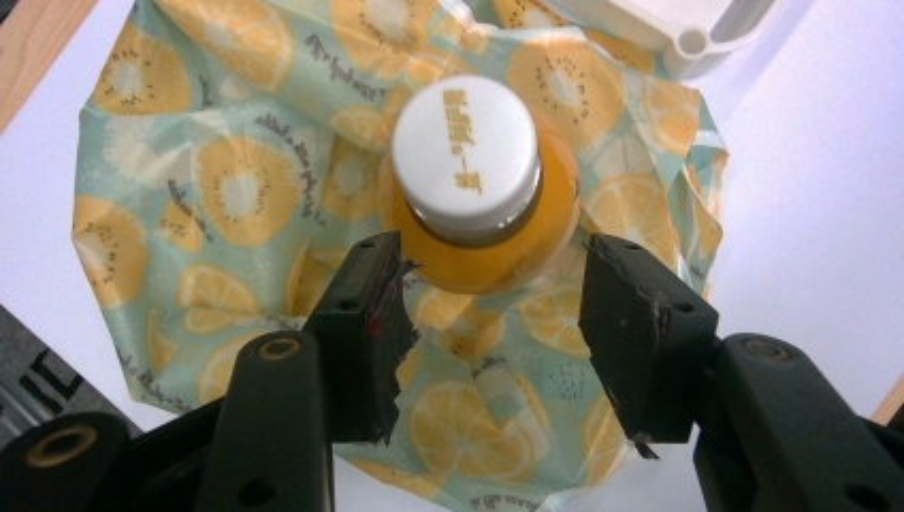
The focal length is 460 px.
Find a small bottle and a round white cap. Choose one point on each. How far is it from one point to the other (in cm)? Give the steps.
Small bottle: at (478, 193), depth: about 9.1 cm
Round white cap: at (465, 161), depth: about 9.1 cm
Difference across the image: about 0.7 cm
Depth difference = 9.1 - 9.1 = 0.0 cm
Distance = sqrt(difference across the image^2 + depth difference^2) = sqrt(0.7^2 + 0.0^2) = 0.7 cm
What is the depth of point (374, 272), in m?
0.089
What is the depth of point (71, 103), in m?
0.293
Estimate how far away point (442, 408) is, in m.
0.167
